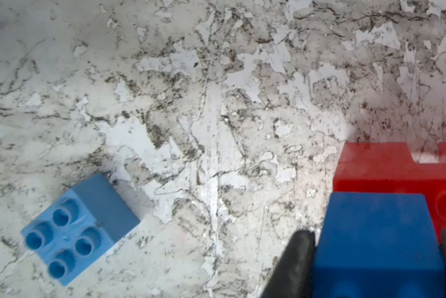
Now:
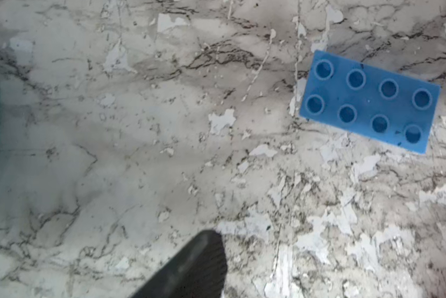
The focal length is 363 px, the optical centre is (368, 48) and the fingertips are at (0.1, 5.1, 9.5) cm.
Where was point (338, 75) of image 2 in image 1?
out of view
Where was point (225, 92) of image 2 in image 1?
out of view
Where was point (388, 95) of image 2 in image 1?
out of view
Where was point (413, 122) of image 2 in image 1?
out of view
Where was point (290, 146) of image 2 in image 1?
out of view
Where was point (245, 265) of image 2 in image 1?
[170, 103]
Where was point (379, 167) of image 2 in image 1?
[315, 5]
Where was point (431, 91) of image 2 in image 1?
out of view
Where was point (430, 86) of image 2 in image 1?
out of view
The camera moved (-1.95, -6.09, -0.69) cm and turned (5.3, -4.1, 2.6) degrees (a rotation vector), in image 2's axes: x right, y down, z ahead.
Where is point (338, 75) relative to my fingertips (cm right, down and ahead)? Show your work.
Match in image 1: out of view, so can't triangulate
Depth by eye ≈ 17.6 cm
Right of the camera = (x - centre x) * depth / focal length = (338 - 368) * 17.6 / 363 = -1.5 cm
Down from the camera = (y - centre y) * depth / focal length = (75 - 48) * 17.6 / 363 = 1.3 cm
From the fingertips = (right, down, depth) - fingertips = (-1.5, 1.3, 17.6) - (0.1, 5.1, 9.5) = (-1.6, -3.8, 8.1) cm
Between the fingers? no
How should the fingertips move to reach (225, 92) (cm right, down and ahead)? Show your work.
Match in image 1: out of view, so can't triangulate
Depth by eye ≈ 19.8 cm
Right of the camera = (x - centre x) * depth / focal length = (225 - 368) * 19.8 / 363 = -7.8 cm
Down from the camera = (y - centre y) * depth / focal length = (92 - 48) * 19.8 / 363 = 2.4 cm
From the fingertips = (right, down, depth) - fingertips = (-7.8, 2.4, 19.8) - (0.1, 5.1, 9.5) = (-7.9, -2.7, 10.3) cm
Between the fingers? no
